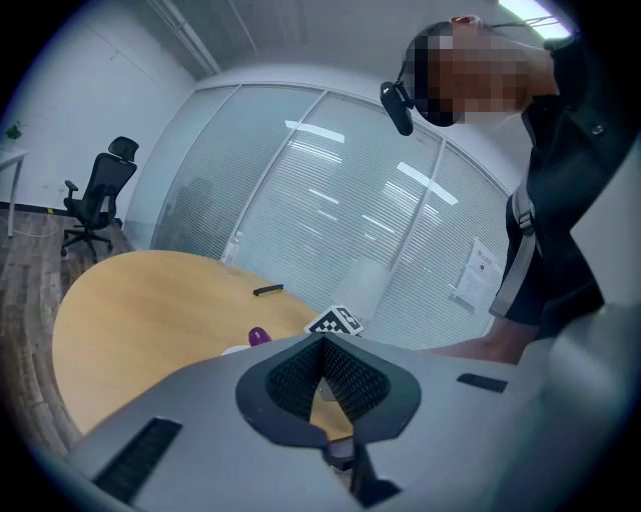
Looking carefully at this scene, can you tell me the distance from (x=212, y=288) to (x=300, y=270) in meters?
0.556

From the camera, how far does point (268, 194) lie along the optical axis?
101.7cm

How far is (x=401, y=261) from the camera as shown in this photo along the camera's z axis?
93.4 cm

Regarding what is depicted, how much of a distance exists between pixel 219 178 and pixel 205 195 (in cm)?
19.4

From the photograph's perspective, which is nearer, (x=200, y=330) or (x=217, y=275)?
(x=200, y=330)

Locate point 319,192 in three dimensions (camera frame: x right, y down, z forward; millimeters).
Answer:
(-1, -454, 982)

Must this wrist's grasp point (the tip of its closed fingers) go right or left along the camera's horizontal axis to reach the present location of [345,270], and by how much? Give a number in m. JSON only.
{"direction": "right", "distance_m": 0.154}

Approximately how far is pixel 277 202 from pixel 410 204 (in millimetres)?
929

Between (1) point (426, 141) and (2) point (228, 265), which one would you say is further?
(1) point (426, 141)

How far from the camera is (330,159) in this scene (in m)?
0.973

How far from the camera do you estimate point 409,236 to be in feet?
3.019

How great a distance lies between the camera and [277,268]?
1.013m

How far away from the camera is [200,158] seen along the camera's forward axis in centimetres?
107.5

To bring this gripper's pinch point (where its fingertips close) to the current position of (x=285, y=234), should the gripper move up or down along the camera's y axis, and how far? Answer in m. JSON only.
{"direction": "up", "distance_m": 0.218}

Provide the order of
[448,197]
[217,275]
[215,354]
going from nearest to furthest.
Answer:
1. [215,354]
2. [217,275]
3. [448,197]

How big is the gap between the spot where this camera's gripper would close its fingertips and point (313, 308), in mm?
928

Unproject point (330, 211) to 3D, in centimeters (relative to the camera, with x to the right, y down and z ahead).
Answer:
(6.6, -31.5, 97.7)

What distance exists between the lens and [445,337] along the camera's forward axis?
2.956ft

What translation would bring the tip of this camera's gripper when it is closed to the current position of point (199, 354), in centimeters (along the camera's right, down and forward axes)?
(-28.8, 17.1, 15.0)

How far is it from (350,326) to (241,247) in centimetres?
104.0

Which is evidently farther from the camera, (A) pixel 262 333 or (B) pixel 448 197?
(B) pixel 448 197

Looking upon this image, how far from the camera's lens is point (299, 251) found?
99.8 cm

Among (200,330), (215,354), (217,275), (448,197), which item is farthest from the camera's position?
(448,197)

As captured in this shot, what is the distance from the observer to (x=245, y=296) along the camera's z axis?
632 mm

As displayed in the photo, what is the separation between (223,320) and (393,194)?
1160mm

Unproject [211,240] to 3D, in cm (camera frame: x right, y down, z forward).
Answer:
(-87.7, -14.7, 106.5)

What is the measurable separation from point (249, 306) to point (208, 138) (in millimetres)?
1711
